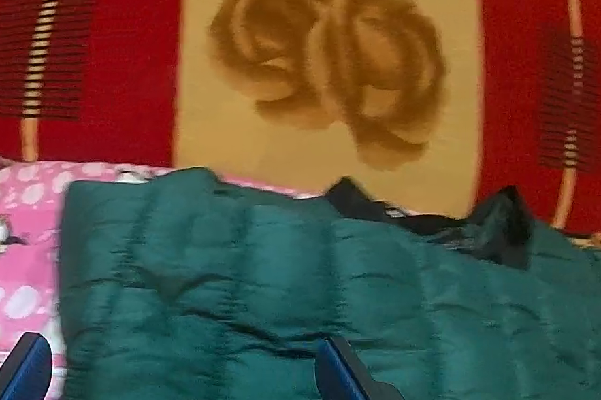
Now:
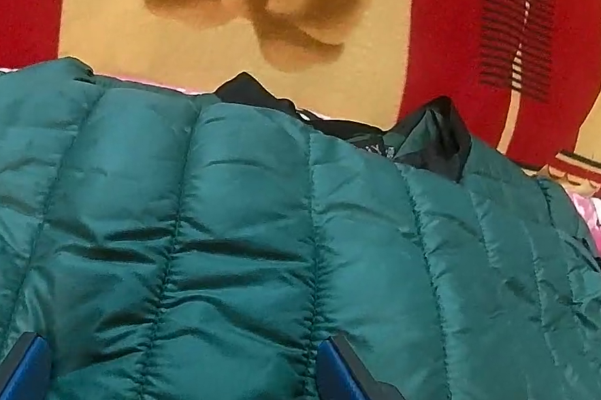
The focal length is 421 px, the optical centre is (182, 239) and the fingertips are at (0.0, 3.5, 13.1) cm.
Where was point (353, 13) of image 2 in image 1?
[434, 112]
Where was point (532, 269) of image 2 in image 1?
[583, 340]
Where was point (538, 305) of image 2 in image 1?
[586, 371]
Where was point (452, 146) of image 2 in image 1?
[521, 234]
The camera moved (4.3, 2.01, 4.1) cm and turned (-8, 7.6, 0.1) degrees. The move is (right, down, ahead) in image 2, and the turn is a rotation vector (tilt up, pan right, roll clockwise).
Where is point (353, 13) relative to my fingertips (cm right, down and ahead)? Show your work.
Match in image 1: (434, 112)
Lens distortion: too large to triangulate
Depth ≈ 25.9 cm
Right of the camera ≈ 12.6 cm
Down from the camera ≈ -16.6 cm
From the fingertips = (right, down, depth) − fingertips = (12.6, -16.6, 25.9) − (0.0, 3.5, 13.1) = (12.6, -20.1, 12.8) cm
Would the fingertips close on that exact spot? no
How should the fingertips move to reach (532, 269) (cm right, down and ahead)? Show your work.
Match in image 1: (583, 340)
Lens distortion: too large to triangulate
Depth ≈ 16.2 cm
Right of the camera ≈ 18.2 cm
Down from the camera ≈ 1.5 cm
From the fingertips = (right, down, depth) − fingertips = (18.2, 1.5, 16.2) − (0.0, 3.5, 13.1) = (18.2, -2.0, 3.1) cm
Would the fingertips close on that exact spot? no
